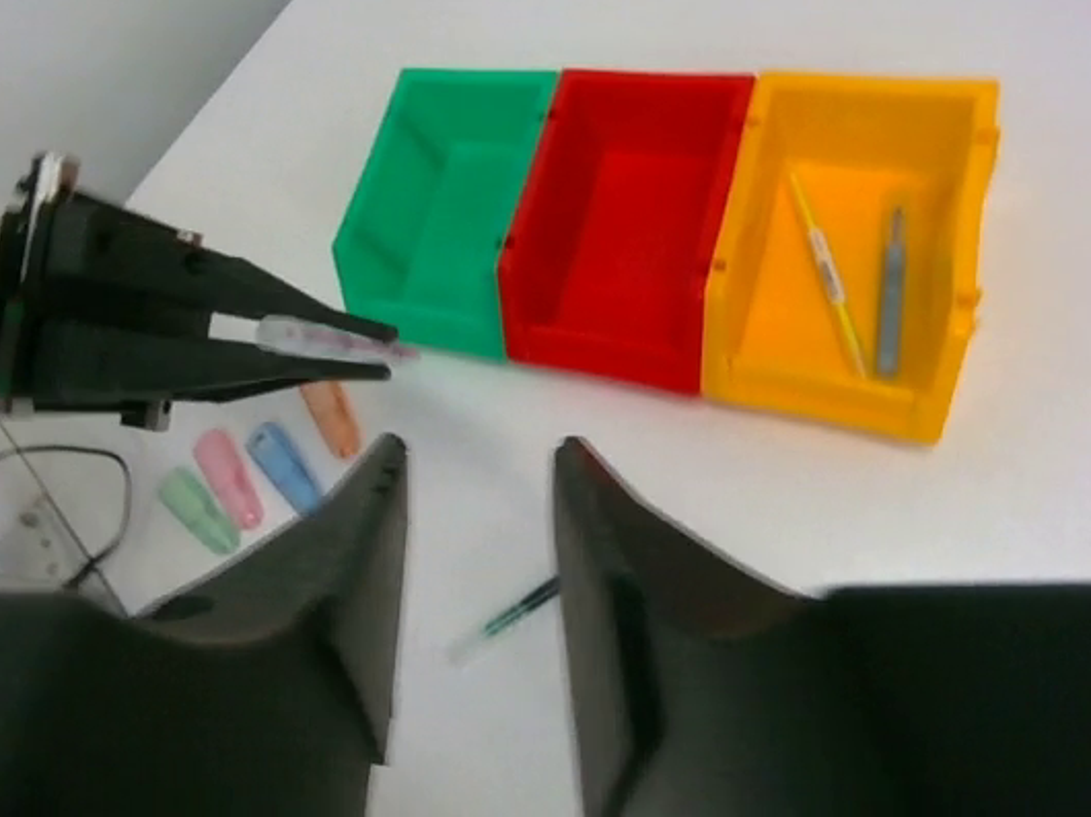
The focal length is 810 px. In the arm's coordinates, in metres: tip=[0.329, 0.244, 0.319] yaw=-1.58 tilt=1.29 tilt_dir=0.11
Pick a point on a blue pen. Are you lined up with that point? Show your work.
Blue pen: at (272, 451)
Where the gripper would land if lowered straight down: (725, 610)
Gap right in the image ~ -0.294 m
Gap up in the image ~ 0.117 m
Image right, in the arm's axes = (cos(yaw), sin(yaw)) = (cos(-1.58), sin(-1.58)) = (-0.009, -1.000)
Image up, in the arm's axes = (-sin(yaw), cos(yaw)) = (1.000, -0.009)
Move = gap right * image right + gap up * image up = -0.294 * (-0.009, -1.000) + 0.117 * (1.000, -0.009) = (0.120, 0.293) m
New position = tip + move = (0.329, 0.244) + (0.120, 0.293) = (0.449, 0.537) m
Distance to move = sqrt(0.120**2 + 0.293**2) = 0.317 m
Lined up (within 0.02 m)? 0.317 >= 0.02, so no
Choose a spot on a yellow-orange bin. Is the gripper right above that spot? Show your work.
Yellow-orange bin: at (882, 153)
Where the gripper would land if lowered straight down: (725, 610)
Gap right in the image ~ 0.122 m
Gap up in the image ~ 0.241 m
Image right, in the arm's axes = (cos(yaw), sin(yaw)) = (cos(-1.58), sin(-1.58)) = (-0.009, -1.000)
Image up, in the arm's axes = (-sin(yaw), cos(yaw)) = (1.000, -0.009)
Move = gap right * image right + gap up * image up = 0.122 * (-0.009, -1.000) + 0.241 * (1.000, -0.009) = (0.240, -0.124) m
New position = tip + move = (0.329, 0.244) + (0.240, -0.124) = (0.569, 0.120) m
Distance to move = sqrt(0.240**2 + (-0.124)**2) = 0.270 m
Lined up (within 0.02 m)? 0.270 >= 0.02, so no
